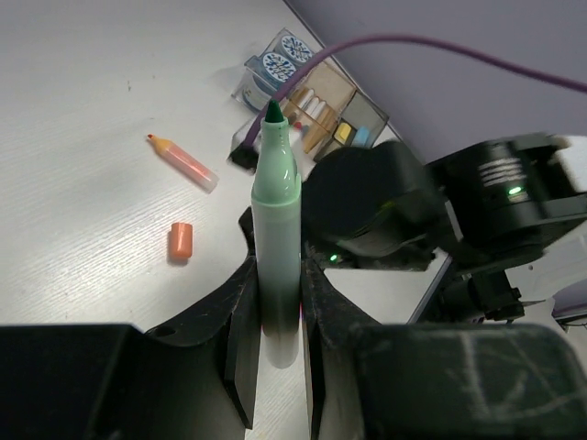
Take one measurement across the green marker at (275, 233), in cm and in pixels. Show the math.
Actual span ≈ 1.4 cm
Opposite edges: (254, 233), (299, 234)
Apparent span = √((299 - 254)² + (234 - 233)²) = 45 px
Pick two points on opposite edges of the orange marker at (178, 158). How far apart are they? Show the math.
Actual span ≈ 10.4 cm
Opposite edges: (148, 135), (215, 186)
Apparent span = √((215 - 148)² + (186 - 135)²) = 84 px
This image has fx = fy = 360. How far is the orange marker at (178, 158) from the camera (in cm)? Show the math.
Distance from the camera = focal length · actual span / apparent span = 360 · 10.4 / 84 = 44.6 cm
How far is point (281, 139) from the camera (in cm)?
9.4
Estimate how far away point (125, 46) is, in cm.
49.8
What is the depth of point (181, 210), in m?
0.434
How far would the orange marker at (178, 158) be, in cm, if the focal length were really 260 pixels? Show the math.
Distance from the camera = focal length · actual span / apparent span = 260 · 10.4 / 84 = 32.2 cm
